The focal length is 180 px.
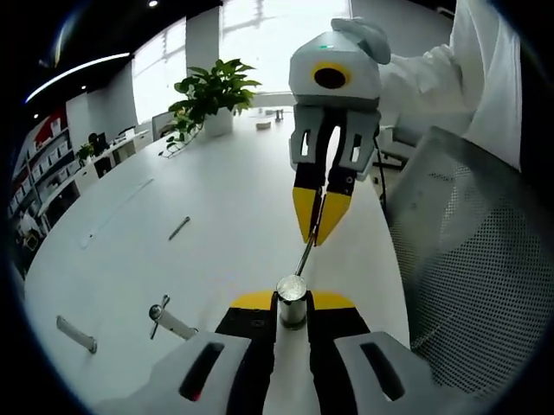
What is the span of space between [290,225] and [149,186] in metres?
0.408

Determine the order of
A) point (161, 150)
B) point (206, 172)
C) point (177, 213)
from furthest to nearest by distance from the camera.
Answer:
point (161, 150)
point (206, 172)
point (177, 213)

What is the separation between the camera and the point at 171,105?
576 millimetres

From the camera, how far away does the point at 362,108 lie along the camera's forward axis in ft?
0.438

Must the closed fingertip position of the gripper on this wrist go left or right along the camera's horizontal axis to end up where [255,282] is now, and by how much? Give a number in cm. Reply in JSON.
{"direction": "left", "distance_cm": 3.9}

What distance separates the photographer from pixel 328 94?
0.123 meters

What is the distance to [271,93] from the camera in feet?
6.581

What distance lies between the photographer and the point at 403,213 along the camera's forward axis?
0.791 feet

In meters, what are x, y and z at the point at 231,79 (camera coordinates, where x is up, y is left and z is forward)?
(0.548, 0.240, 0.596)

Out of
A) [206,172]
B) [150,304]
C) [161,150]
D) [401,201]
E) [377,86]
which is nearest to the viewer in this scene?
[377,86]

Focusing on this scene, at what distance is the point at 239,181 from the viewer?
36.1cm

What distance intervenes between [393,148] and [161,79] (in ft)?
12.339

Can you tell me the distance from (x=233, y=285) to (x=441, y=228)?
0.262 metres

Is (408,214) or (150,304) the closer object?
(150,304)

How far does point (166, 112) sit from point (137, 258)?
202.6cm

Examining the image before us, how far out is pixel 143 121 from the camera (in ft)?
8.404

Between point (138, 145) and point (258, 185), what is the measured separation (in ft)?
10.050

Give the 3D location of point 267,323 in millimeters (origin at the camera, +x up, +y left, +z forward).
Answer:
(-51, 10, 71)

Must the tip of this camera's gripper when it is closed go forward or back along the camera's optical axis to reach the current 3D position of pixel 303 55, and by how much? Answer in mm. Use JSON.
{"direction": "back", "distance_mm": 23}

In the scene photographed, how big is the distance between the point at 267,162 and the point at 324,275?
325 millimetres

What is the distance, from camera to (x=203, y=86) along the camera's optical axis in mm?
575

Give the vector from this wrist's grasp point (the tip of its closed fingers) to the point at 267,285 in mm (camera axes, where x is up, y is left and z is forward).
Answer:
(-20, 26, 64)

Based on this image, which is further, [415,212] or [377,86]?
[415,212]

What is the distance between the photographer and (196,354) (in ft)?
0.146

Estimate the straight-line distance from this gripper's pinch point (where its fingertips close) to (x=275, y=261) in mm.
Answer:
92

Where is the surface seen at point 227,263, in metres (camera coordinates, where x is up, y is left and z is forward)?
(-0.062, 0.073, 0.203)

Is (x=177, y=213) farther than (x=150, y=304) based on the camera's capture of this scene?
Yes
